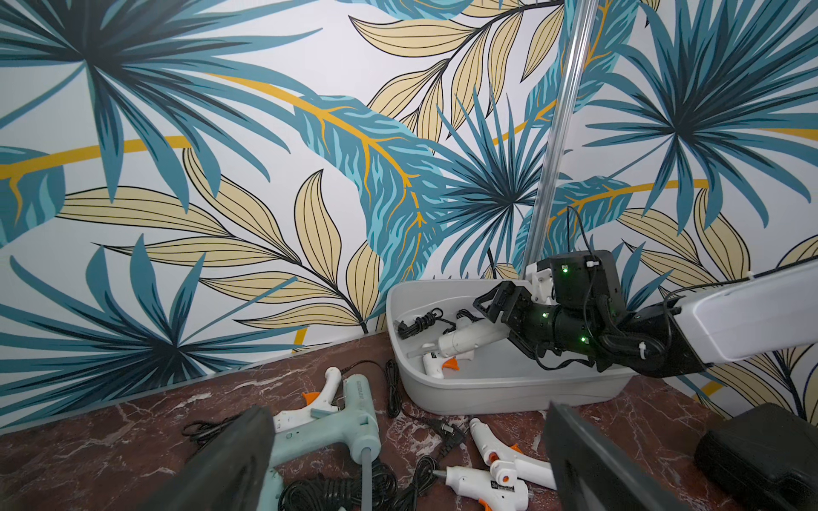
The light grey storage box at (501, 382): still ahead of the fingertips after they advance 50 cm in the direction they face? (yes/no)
no
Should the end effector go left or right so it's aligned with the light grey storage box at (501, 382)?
right
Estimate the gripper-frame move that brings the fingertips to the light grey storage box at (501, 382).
13.9 cm to the right, 26.7 cm down, 24.0 cm forward
